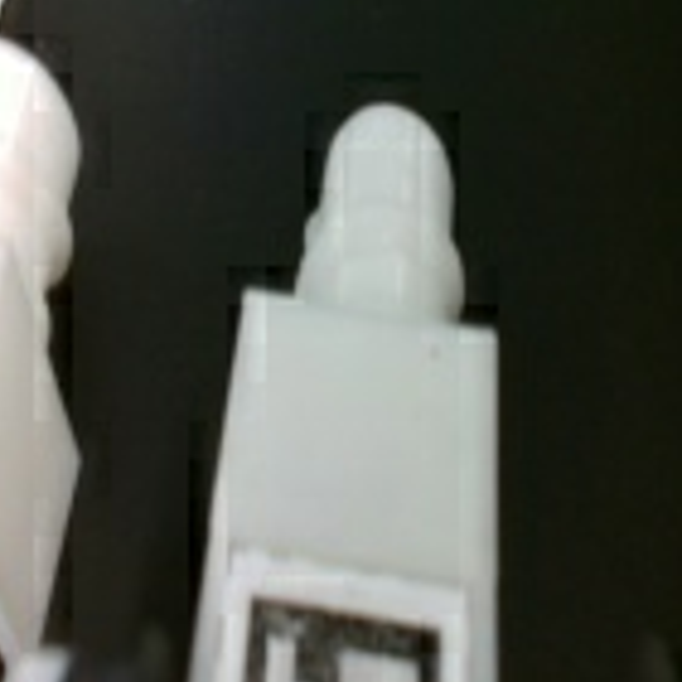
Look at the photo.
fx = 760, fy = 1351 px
What's the range from the camera to the spot at pixel (655, 128)? roughly 139mm
What's the spatial distance between the spot at pixel (292, 94) and the spot at pixel (563, 384)? roughly 58mm
How far into the scene is the spot at pixel (157, 99), counting from the camera? roughly 144mm
Need to know the nearer one: the spot at pixel (563, 384) or the spot at pixel (292, 94). the spot at pixel (563, 384)
Judging from the image, how far is the spot at pixel (655, 128) from the spot at pixel (316, 316)? roughly 81mm
